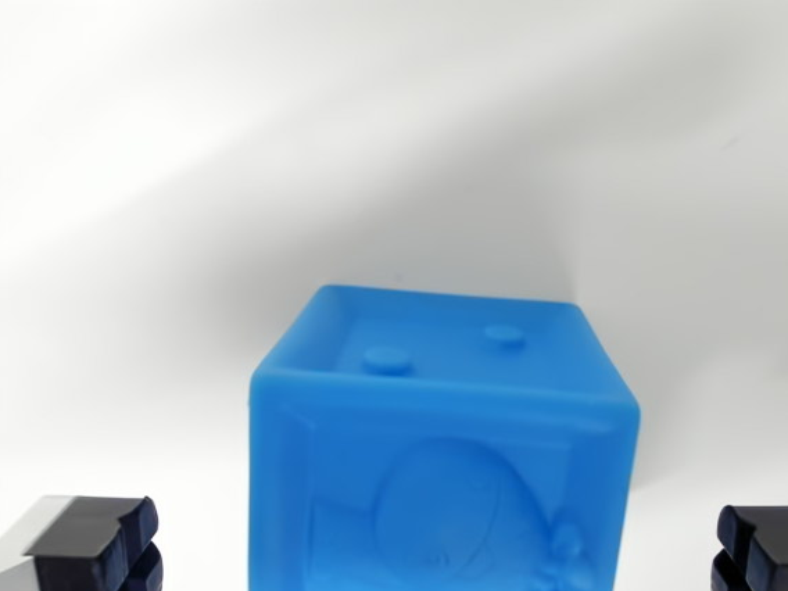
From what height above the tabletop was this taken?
0.141 metres
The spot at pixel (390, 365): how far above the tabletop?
0.042 metres
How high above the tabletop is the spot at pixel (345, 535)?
0.051 metres
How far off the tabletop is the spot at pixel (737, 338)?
0.000 metres
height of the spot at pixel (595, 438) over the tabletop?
0.052 metres
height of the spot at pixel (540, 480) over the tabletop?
0.052 metres
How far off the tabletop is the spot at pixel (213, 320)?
0.000 metres
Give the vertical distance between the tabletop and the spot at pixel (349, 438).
0.051 metres
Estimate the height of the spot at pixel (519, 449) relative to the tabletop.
0.052 metres
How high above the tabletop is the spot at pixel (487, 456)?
0.051 metres
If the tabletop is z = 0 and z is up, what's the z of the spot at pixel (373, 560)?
0.052 metres
